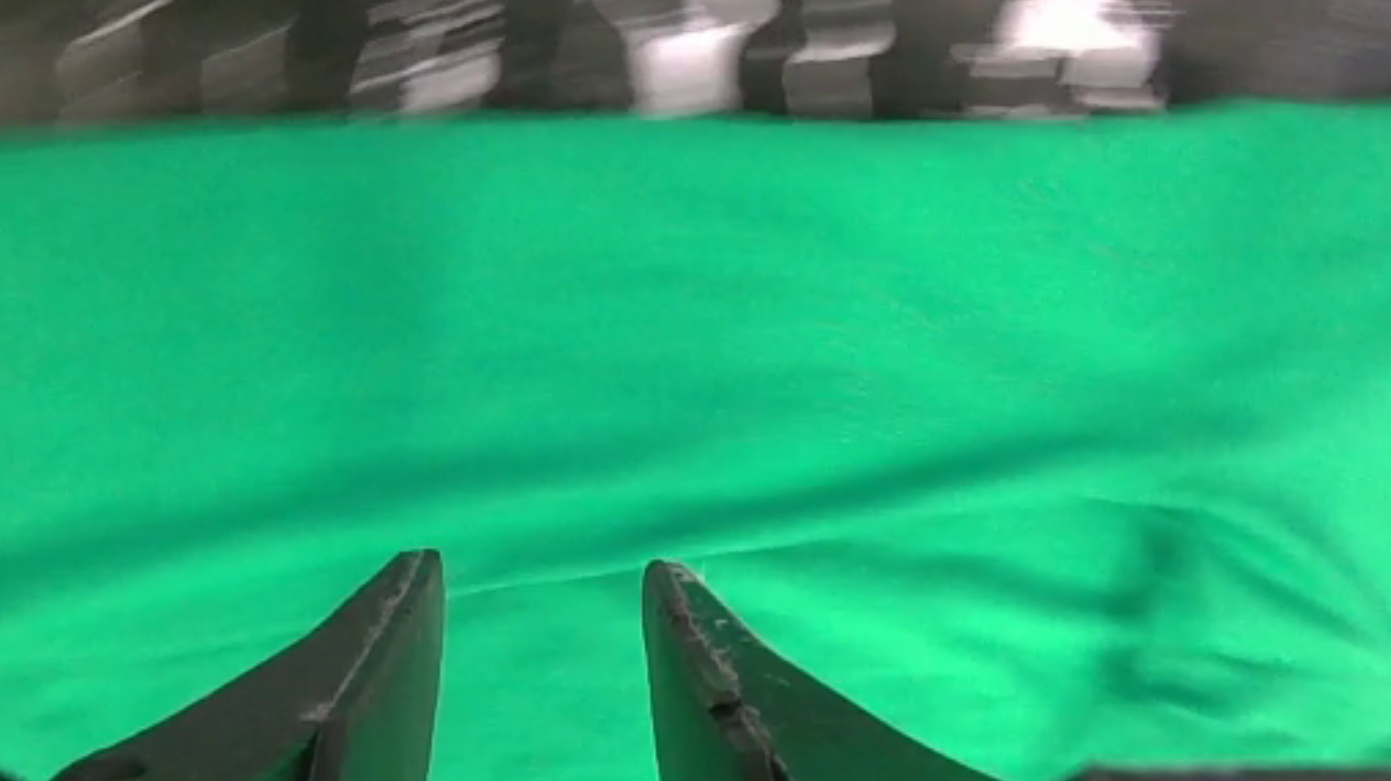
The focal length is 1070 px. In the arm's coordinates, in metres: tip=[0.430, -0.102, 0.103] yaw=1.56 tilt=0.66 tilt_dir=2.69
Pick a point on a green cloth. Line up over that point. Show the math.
Green cloth: pixel (1034, 421)
Where the gripper would land: (421, 438)
Error right in the image: about 0.160 m
Error up in the image: about -0.006 m
Image right, in the arm's axes = (cos(yaw), sin(yaw)) = (cos(1.56), sin(1.56)) = (0.011, 1.000)
Image up, in the arm's axes = (-sin(yaw), cos(yaw)) = (-1.000, 0.011)
Move = error right * image right + error up * image up = 0.160 * (0.011, 1.000) + (-0.006) * (-1.000, 0.011) = (0.008, 0.160) m
New position = tip + move = (0.430, -0.102) + (0.008, 0.160) = (0.438, 0.058) m
Length of the move = sqrt(0.008^2 + 0.160^2) = 0.160 m
Lined up already (within 0.02 m)? 0.160 >= 0.02, so no
